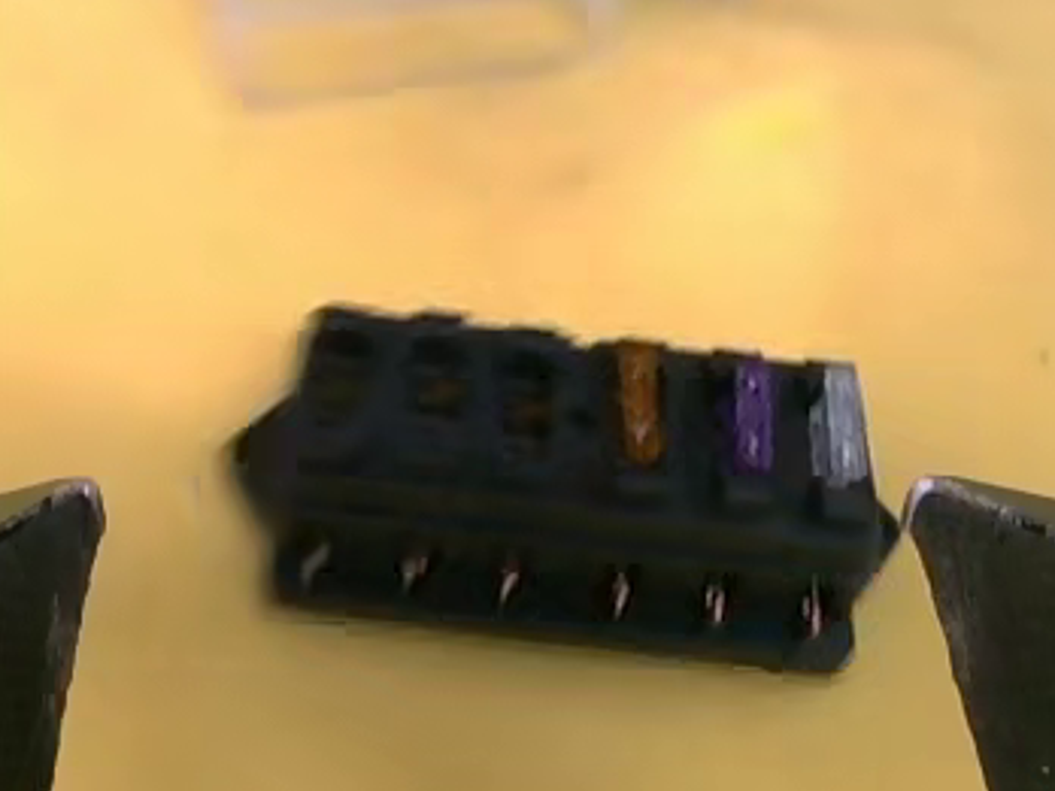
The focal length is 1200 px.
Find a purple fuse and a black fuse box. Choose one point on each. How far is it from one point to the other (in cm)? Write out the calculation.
Purple fuse: at (753, 380), depth ≈ 17.5 cm
Black fuse box: at (641, 495), depth ≈ 16.4 cm
Offset in the image plane ≈ 2.5 cm
Depth offset = 17.5 − 16.4 = 1.1 cm
Distance = √(offset in the image plane² + depth offset²) = √(2.5² + 1.1²) = 2.7 cm
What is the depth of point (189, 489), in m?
0.196
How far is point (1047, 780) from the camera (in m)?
0.082
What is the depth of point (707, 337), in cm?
21.8
